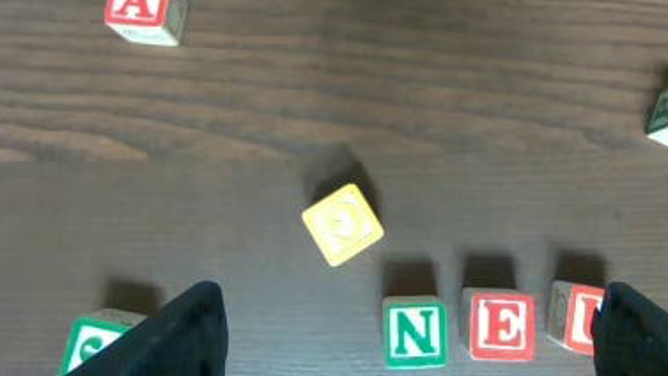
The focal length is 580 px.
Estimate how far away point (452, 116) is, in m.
0.323
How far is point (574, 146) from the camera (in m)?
0.324
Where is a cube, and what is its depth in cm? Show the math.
Location: (147, 4)
Edges: (108, 3), (187, 12)
Span in the image = sqrt((187 - 108)^2 + (12 - 3)^2) = 80 px
Real span ≈ 4.0 cm
Depth = focal length * real span / span in the image = 580 * 4.0 / 80 = 29.0 cm
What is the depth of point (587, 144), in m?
0.325
